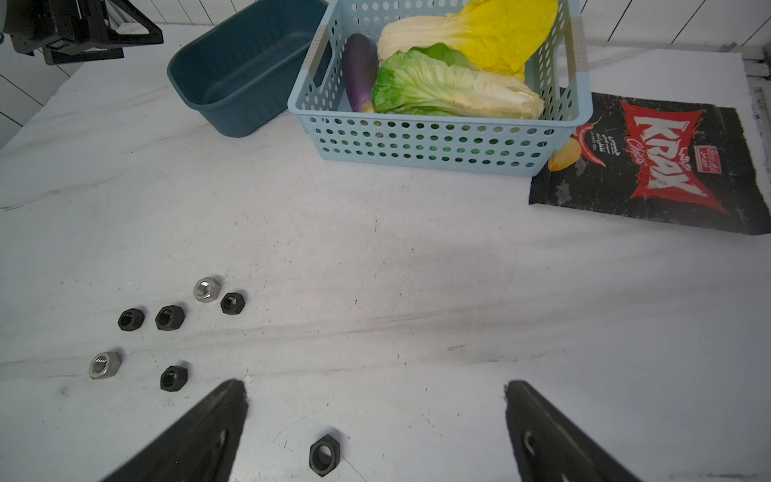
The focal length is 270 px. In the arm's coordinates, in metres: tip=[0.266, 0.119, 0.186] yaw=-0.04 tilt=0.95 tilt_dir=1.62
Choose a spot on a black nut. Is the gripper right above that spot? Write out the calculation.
Black nut: pixel (322, 460)
Going straight down, the gripper lands at: (399, 393)
Offset right in the picture: about -0.068 m
Offset up in the picture: about -0.049 m
Picture right, in the arm's axes = (cos(yaw), sin(yaw)) = (cos(-0.04), sin(-0.04)) = (0.999, -0.040)
Picture up, in the arm's axes = (-sin(yaw), cos(yaw)) = (0.040, 0.999)
Move = offset right * picture right + offset up * picture up = -0.068 * (0.999, -0.040) + (-0.049) * (0.040, 0.999) = (-0.070, -0.046) m
Target = tip + move = (0.266, 0.119) + (-0.070, -0.046) = (0.196, 0.073) m
Distance to move = sqrt((-0.070)^2 + (-0.046)^2) = 0.084 m
Lined up (within 0.02 m)? 0.084 >= 0.02, so no
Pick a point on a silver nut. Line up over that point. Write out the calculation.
Silver nut: pixel (105, 364)
Going straight down, the gripper lands at: (399, 393)
Offset right in the picture: about -0.314 m
Offset up in the picture: about 0.021 m
Picture right, in the arm's axes = (cos(yaw), sin(yaw)) = (cos(-0.04), sin(-0.04)) = (0.999, -0.040)
Picture up, in the arm's axes = (-sin(yaw), cos(yaw)) = (0.040, 0.999)
Move = offset right * picture right + offset up * picture up = -0.314 * (0.999, -0.040) + 0.021 * (0.040, 0.999) = (-0.313, 0.034) m
Target = tip + move = (0.266, 0.119) + (-0.313, 0.034) = (-0.047, 0.153) m
Distance to move = sqrt((-0.313)^2 + 0.034^2) = 0.315 m
Lined up already (within 0.02 m)? 0.315 >= 0.02, so no
